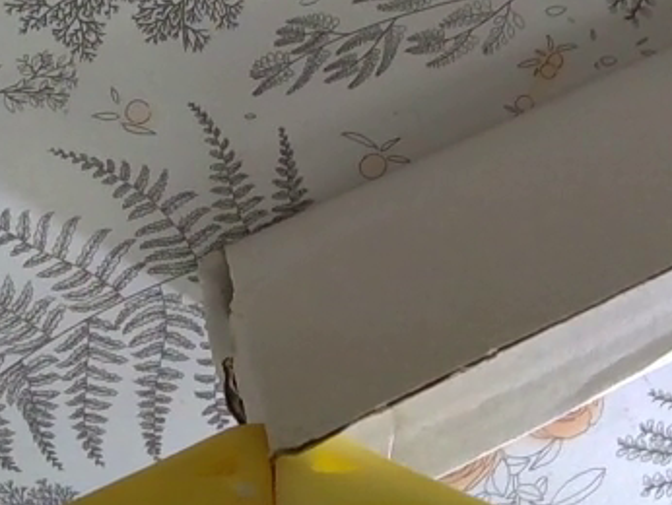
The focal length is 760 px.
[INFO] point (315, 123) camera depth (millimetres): 230
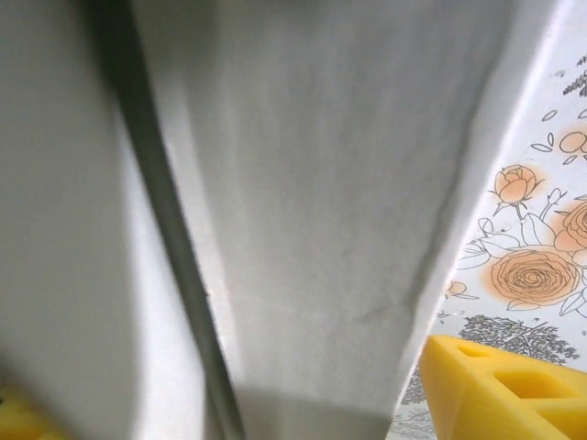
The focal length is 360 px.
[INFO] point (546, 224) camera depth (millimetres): 162
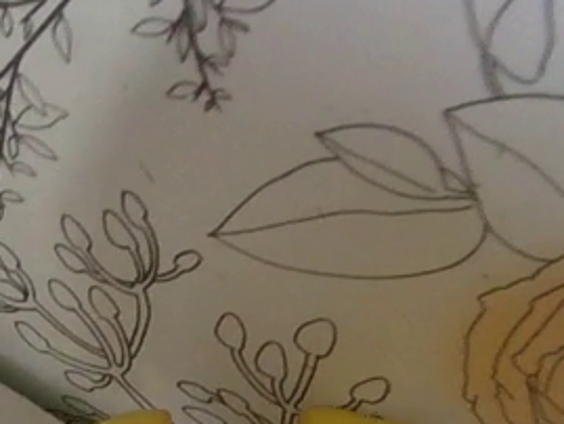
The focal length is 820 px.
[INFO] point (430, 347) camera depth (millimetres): 81
